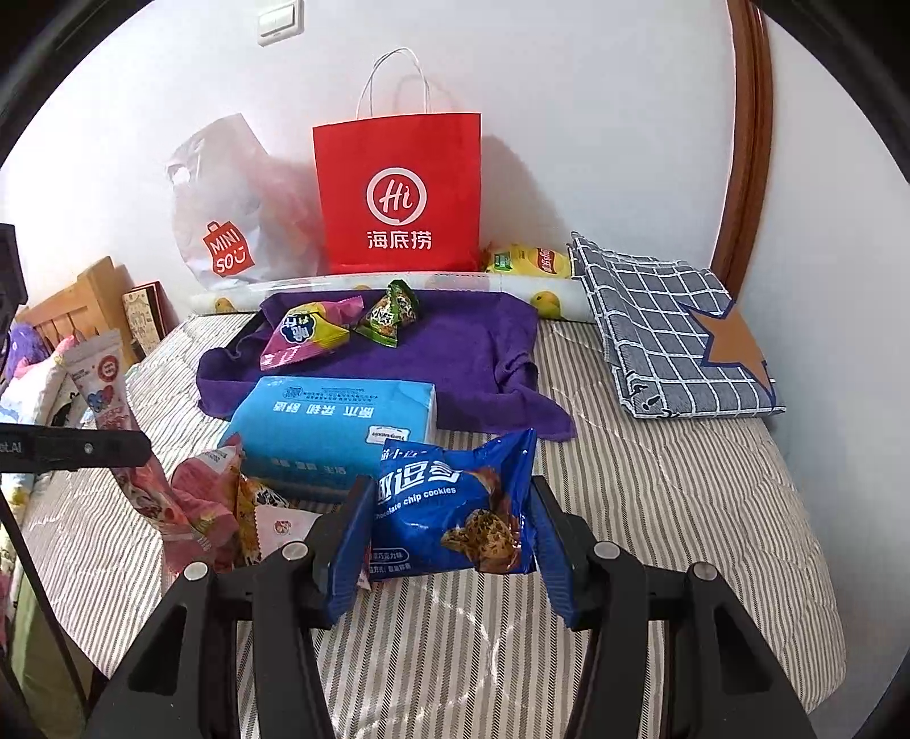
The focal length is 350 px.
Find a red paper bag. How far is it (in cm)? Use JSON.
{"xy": [399, 181], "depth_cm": 39.4}
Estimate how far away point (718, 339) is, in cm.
36.2
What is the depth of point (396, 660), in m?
0.160
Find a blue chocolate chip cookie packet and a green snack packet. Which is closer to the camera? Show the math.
Blue chocolate chip cookie packet: pixel (447, 509), depth ≈ 10.1 cm
Green snack packet: pixel (396, 308), depth ≈ 39.2 cm
Compare the depths: 10.1 < 39.2
Answer: blue chocolate chip cookie packet
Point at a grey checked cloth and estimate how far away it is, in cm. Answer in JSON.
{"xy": [652, 308], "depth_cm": 39.9}
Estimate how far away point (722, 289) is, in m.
0.408
